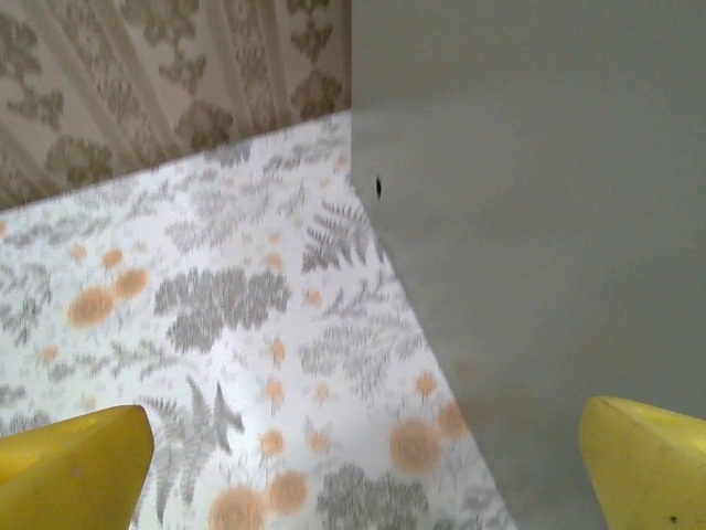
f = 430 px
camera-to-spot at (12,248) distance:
44.2 cm.
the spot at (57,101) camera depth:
41.6 cm.
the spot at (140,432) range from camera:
9.1 cm.
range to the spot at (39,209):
46.9 cm.
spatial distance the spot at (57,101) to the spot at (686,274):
51.3 cm.
